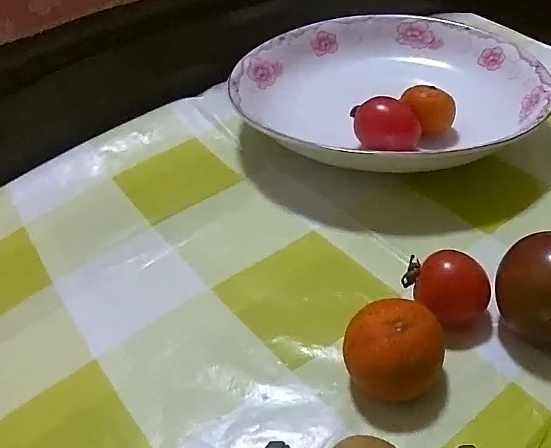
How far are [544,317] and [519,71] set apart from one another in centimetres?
19.6

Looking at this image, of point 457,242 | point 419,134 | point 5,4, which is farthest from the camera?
point 5,4

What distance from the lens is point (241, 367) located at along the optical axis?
0.194m

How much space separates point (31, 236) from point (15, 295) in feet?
0.139

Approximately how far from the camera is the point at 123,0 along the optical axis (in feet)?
1.078

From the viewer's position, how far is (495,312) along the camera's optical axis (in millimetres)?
198

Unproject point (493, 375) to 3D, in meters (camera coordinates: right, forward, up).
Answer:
(0.077, 0.176, -0.053)

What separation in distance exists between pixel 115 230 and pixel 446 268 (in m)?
0.163

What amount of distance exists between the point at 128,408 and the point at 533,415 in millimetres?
144

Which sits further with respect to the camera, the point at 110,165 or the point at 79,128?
the point at 79,128

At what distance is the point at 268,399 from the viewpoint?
0.182m

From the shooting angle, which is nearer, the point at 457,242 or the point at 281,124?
the point at 457,242

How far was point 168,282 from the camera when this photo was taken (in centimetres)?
23.4

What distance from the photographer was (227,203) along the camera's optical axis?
27.3 centimetres

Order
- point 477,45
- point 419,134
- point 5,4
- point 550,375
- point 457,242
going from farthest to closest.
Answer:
point 477,45, point 5,4, point 419,134, point 457,242, point 550,375

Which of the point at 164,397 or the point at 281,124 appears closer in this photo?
the point at 164,397

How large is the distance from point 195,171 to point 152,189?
2.6 centimetres

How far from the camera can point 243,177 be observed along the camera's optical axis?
289mm

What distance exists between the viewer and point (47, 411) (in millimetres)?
187

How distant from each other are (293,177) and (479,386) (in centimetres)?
15.0

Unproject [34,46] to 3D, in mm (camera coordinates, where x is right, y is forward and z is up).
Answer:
(-158, 316, 120)

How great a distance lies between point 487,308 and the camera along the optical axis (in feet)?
0.622

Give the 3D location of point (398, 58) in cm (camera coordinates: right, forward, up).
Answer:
(8.0, 35.9, 11.7)
